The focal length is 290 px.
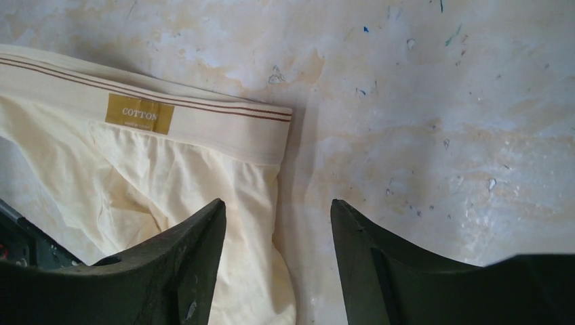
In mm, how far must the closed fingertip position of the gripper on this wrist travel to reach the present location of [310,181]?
50

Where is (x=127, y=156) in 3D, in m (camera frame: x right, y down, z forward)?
(-0.130, -0.007, 0.236)

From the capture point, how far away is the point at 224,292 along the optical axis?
228 millimetres

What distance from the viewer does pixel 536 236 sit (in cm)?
14.6

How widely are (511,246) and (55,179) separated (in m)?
0.360

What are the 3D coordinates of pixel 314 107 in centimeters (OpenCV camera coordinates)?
(1.7, -3.6, 18.4)

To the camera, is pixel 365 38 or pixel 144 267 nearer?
pixel 144 267

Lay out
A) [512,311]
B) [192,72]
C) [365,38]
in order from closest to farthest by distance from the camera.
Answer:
[512,311]
[365,38]
[192,72]

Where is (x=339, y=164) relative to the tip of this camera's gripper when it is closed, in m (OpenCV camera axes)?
(0.036, -0.021, 0.035)

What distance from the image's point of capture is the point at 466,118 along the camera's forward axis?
5.89 inches

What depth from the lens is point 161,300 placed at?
7.0cm

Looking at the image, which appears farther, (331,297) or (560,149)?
(331,297)

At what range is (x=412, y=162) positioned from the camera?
0.165 metres

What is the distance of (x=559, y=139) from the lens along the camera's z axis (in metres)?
0.135

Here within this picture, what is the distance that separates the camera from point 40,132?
0.869ft

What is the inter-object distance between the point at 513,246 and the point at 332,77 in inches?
5.25

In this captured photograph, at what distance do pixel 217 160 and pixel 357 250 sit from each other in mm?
143

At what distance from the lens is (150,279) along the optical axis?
6.5cm

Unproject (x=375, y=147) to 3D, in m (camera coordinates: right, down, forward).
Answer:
(0.051, -0.010, 0.172)

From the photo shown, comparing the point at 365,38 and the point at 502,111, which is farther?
the point at 365,38

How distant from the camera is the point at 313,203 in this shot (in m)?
0.197

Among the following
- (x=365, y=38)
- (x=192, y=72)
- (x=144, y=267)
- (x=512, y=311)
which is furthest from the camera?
(x=192, y=72)

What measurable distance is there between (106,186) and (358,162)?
0.722 ft

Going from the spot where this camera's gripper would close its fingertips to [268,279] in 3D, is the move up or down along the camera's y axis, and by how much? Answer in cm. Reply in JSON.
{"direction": "down", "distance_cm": 6.0}

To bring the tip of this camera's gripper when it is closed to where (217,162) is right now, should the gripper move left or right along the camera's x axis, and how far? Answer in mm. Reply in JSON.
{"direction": "left", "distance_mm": 48}

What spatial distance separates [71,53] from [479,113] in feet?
1.131

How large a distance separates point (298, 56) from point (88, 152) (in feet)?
0.693
